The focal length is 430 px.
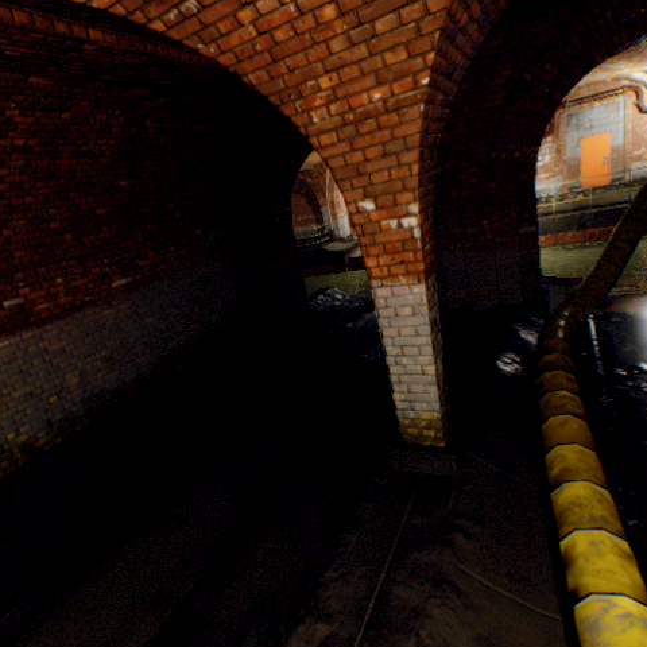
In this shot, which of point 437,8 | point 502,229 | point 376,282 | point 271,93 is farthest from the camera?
point 502,229

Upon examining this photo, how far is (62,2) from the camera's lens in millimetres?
2890

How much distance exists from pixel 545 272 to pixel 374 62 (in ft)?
62.2

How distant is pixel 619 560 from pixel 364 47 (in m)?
3.49

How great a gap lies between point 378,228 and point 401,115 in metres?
0.84

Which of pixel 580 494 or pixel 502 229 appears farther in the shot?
pixel 502 229

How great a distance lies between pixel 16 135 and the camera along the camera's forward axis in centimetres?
459

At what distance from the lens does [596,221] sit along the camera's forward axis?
1791 centimetres

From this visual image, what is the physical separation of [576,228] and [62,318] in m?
19.0

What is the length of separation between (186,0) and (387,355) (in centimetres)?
298

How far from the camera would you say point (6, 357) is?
517 centimetres

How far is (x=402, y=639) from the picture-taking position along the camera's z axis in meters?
2.63

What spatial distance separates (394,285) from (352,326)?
22.3 feet

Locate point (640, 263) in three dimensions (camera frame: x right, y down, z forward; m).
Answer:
(12.50, -2.35, 17.84)

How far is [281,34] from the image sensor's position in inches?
110

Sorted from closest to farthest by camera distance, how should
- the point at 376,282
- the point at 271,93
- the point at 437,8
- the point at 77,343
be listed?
the point at 437,8 < the point at 271,93 < the point at 376,282 < the point at 77,343

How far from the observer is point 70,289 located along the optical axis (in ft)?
19.5

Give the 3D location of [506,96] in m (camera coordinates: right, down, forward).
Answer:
(2.84, -3.55, 7.00)

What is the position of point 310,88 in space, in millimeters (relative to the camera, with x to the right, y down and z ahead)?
(-97, -1641, 3051)

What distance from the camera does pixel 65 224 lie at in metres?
5.75

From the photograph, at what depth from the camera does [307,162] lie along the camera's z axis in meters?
21.5

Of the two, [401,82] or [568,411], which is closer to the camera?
[401,82]

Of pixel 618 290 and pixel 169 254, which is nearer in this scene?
pixel 169 254
